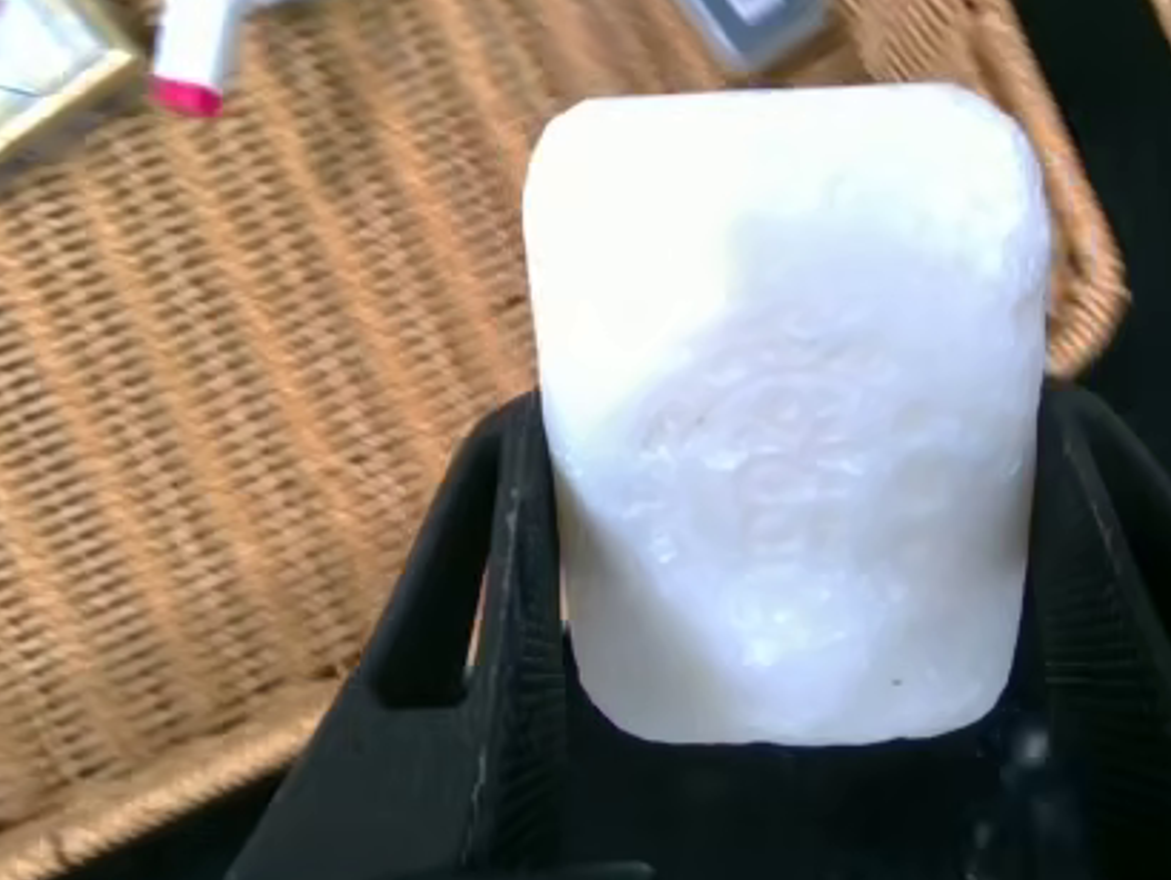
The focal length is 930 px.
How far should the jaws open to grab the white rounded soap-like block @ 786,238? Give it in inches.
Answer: 2.3
